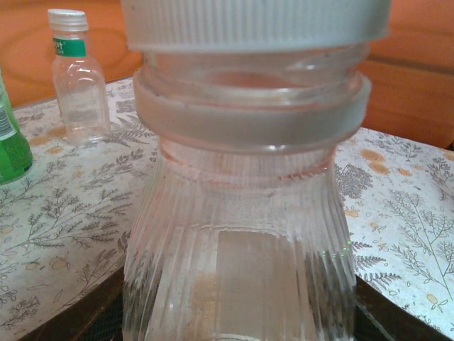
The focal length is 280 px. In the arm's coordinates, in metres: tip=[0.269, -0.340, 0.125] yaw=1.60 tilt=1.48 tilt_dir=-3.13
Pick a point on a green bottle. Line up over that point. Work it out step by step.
Green bottle: at (16, 158)
Going straight down, the gripper lands: below the picture
Error right in the picture ~ -0.224 m
Error up in the picture ~ 0.195 m
Picture right, in the arm's axes = (cos(yaw), sin(yaw)) = (cos(1.60), sin(1.60)) = (-0.029, 1.000)
Picture up, in the arm's axes = (-sin(yaw), cos(yaw)) = (-1.000, -0.029)
Move = error right * picture right + error up * picture up = -0.224 * (-0.029, 1.000) + 0.195 * (-1.000, -0.029) = (-0.189, -0.230) m
Target = tip + move = (0.269, -0.340) + (-0.189, -0.230) = (0.080, -0.570) m
Distance to move = sqrt((-0.189)**2 + (-0.230)**2) = 0.298 m
Lined up before the move (within 0.02 m)? 0.298 >= 0.02, so no
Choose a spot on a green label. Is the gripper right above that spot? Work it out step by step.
Green label: at (72, 47)
Going straight down, the gripper lands: below the picture
Error right in the picture ~ -0.190 m
Error up in the picture ~ 0.288 m
Picture right, in the arm's axes = (cos(yaw), sin(yaw)) = (cos(1.60), sin(1.60)) = (-0.029, 1.000)
Picture up, in the arm's axes = (-sin(yaw), cos(yaw)) = (-1.000, -0.029)
Move = error right * picture right + error up * picture up = -0.190 * (-0.029, 1.000) + 0.288 * (-1.000, -0.029) = (-0.282, -0.198) m
Target = tip + move = (0.269, -0.340) + (-0.282, -0.198) = (-0.013, -0.538) m
Distance to move = sqrt((-0.282)**2 + (-0.198)**2) = 0.345 m
Lined up (within 0.02 m)? 0.345 >= 0.02, so no
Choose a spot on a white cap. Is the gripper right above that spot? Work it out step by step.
White cap: at (68, 20)
Going straight down, the gripper lands: below the picture
Error right in the picture ~ -0.189 m
Error up in the picture ~ 0.288 m
Picture right, in the arm's axes = (cos(yaw), sin(yaw)) = (cos(1.60), sin(1.60)) = (-0.029, 1.000)
Picture up, in the arm's axes = (-sin(yaw), cos(yaw)) = (-1.000, -0.029)
Move = error right * picture right + error up * picture up = -0.189 * (-0.029, 1.000) + 0.288 * (-1.000, -0.029) = (-0.283, -0.197) m
Target = tip + move = (0.269, -0.340) + (-0.283, -0.197) = (-0.014, -0.537) m
Distance to move = sqrt((-0.283)**2 + (-0.197)**2) = 0.345 m
Lined up (within 0.02 m)? 0.345 >= 0.02, so no
